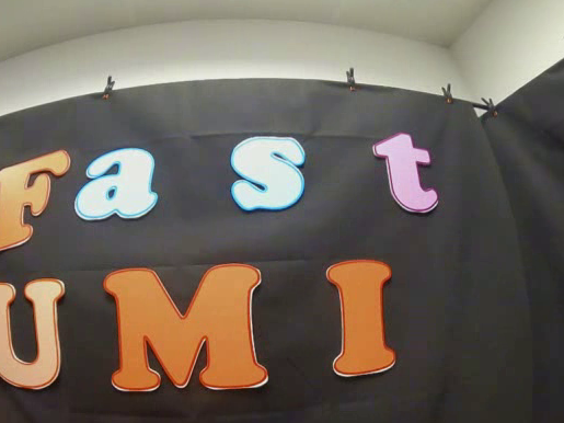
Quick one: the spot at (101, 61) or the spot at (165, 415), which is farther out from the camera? spot at (101, 61)
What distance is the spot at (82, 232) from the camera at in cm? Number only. 82.3
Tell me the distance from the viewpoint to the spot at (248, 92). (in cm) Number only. 107.7
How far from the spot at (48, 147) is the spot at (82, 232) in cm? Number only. 40.2
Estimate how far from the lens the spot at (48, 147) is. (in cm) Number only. 93.2
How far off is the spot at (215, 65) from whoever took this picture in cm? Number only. 149.7
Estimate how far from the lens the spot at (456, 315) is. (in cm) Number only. 82.8
